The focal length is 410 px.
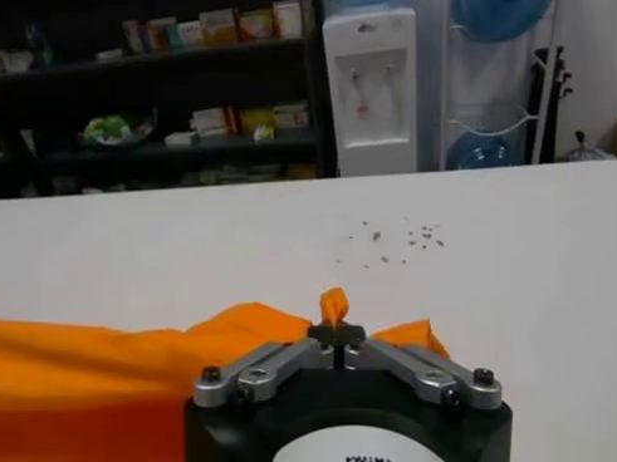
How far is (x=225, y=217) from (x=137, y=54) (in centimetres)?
151.5

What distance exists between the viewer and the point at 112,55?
178.9cm

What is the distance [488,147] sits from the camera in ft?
5.223

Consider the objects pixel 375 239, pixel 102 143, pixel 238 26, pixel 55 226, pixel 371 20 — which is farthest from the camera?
pixel 102 143

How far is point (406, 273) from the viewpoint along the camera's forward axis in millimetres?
408

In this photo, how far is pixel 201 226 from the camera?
0.547 metres

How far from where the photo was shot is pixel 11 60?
1.861 metres

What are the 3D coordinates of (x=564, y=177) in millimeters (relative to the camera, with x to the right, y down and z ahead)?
(318, -66, 503)

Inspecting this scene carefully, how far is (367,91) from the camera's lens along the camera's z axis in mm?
1445

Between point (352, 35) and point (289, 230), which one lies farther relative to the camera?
point (352, 35)

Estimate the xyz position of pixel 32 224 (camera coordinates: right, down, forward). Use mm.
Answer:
(-424, -11, 631)

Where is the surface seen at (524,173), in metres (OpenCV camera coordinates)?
(0.280, -0.074, 0.527)

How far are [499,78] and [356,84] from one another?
26.85 inches

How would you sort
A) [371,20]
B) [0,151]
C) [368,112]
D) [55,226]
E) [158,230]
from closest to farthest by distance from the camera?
1. [158,230]
2. [55,226]
3. [371,20]
4. [368,112]
5. [0,151]

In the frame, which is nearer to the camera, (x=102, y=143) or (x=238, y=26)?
(x=238, y=26)

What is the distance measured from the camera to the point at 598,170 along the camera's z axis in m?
0.507

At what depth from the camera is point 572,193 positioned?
1.552 feet

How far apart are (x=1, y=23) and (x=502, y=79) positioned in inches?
88.92

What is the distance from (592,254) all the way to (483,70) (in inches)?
60.25

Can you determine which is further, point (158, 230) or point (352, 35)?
point (352, 35)

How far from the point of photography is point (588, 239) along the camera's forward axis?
0.406 meters

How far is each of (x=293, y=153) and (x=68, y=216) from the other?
140.6 centimetres

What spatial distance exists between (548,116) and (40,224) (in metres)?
1.720
